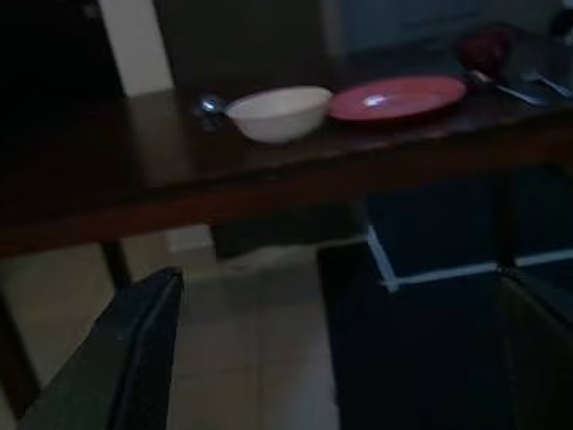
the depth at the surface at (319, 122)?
From the viewpoint of this photo, the surface at (319, 122) is 87.9 cm away.

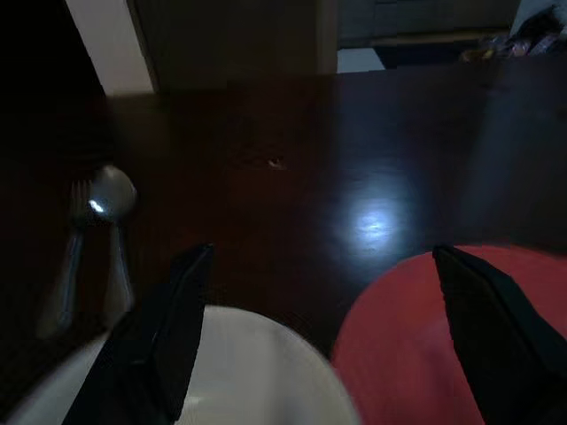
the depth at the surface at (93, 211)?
From the viewpoint of this photo, the surface at (93, 211) is 33.7 cm away.

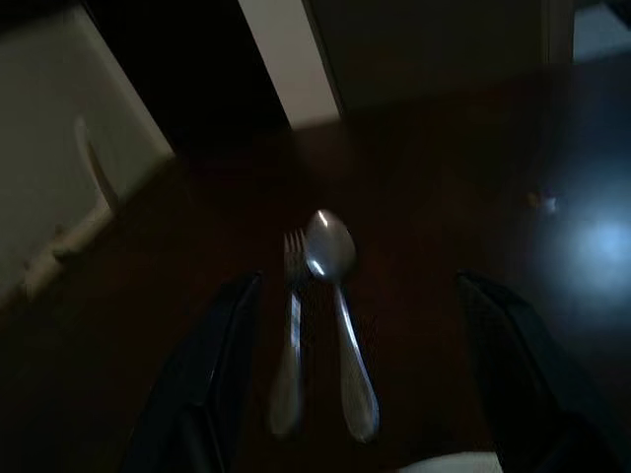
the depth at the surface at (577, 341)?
From the viewpoint of this photo, the surface at (577, 341) is 20.3 cm away.

